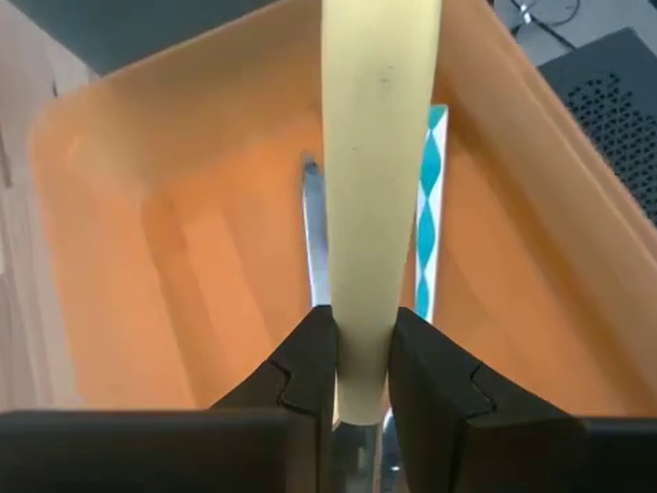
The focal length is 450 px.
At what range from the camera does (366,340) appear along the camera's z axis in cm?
9.7

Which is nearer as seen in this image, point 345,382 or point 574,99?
point 345,382

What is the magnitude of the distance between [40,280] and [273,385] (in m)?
0.22

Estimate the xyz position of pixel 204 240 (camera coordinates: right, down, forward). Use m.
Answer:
(-0.062, -0.003, 0.224)

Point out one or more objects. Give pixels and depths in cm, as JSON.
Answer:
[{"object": "pale yellow knife handle", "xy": [378, 163], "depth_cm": 7.8}, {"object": "orange plastic bin", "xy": [167, 233], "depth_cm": 22.8}]

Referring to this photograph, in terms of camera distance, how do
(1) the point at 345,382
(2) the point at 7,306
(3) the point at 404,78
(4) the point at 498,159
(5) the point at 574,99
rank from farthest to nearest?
(5) the point at 574,99 → (2) the point at 7,306 → (4) the point at 498,159 → (1) the point at 345,382 → (3) the point at 404,78

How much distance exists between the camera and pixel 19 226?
0.24 m

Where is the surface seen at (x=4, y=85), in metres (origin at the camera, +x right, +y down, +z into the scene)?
(-0.203, -0.101, 0.275)

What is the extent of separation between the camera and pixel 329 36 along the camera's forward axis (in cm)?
7.1

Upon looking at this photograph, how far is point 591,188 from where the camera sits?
0.16 metres

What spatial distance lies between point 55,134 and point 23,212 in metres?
0.09

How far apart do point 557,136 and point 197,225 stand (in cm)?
16.7

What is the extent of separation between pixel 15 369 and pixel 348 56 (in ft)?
0.76

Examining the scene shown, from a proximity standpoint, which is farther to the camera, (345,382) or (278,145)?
(278,145)

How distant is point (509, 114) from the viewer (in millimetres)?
184

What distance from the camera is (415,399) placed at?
8.1cm

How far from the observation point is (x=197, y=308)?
0.698ft

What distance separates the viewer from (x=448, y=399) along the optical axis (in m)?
0.07
